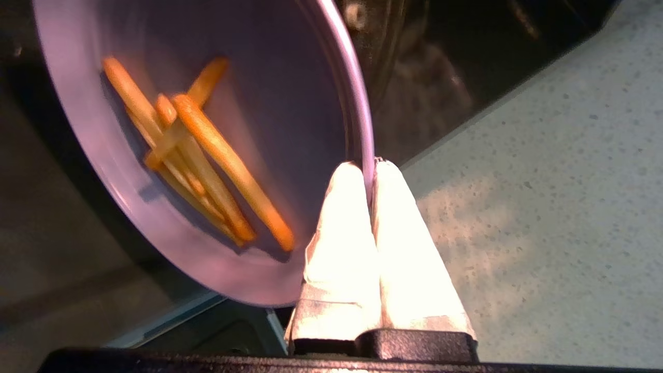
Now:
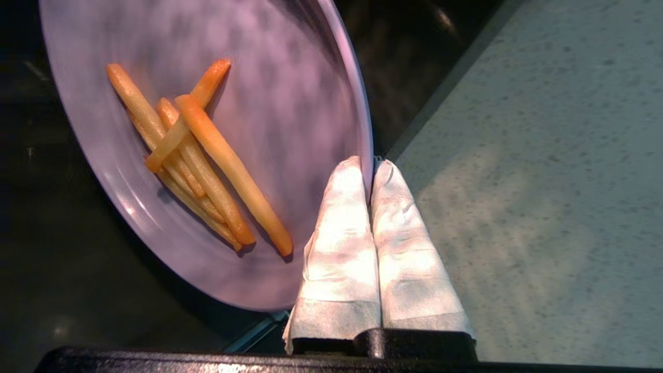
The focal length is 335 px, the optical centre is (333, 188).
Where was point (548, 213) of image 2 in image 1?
[510, 229]
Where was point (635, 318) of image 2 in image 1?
[552, 329]
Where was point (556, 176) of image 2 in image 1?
[526, 200]
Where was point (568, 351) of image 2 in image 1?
[492, 347]
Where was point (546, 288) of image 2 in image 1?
[490, 292]
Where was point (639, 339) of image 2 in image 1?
[550, 345]
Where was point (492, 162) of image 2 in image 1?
[477, 175]
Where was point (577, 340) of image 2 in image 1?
[503, 339]
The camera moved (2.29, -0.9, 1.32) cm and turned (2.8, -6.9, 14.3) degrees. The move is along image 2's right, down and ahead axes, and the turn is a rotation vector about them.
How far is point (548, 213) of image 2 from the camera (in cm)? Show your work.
Same point in image 1: (510, 229)
Lens distortion: small
With the camera's turn undone = (510, 229) rotated by (-2.8, 6.9, -14.3) degrees = (573, 195)
Disparity in x = 573 − 548 = 25 px
Pixels from centre = 573 − 333 = 240 px
Depth = (focal length × move right − pixels from centre × move ahead) ÷ disparity = (335 × 2.29 − 240 × 1.32) ÷ 25 = (767.15 − 316.8) ÷ 25 = 450.35 ÷ 25 = 18.0 cm
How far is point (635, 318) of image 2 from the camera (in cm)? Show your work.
Same point in image 1: (552, 329)
Lens distortion: small
With the camera's turn undone = (552, 329) rotated by (-2.8, 6.9, -14.3) degrees = (655, 292)
Disparity in y = 292 − 318 = -26 px
Pixels from centre = 292 − 188 = 104 px
Depth = (focal length × move down − pixels from centre × move ahead) ÷ disparity = (335 × (-0.9) − 104 × 1.32) ÷ (-26) = (-301.5 − 137.28) ÷ (-26) = -438.78 ÷ (-26) = 16.9 cm
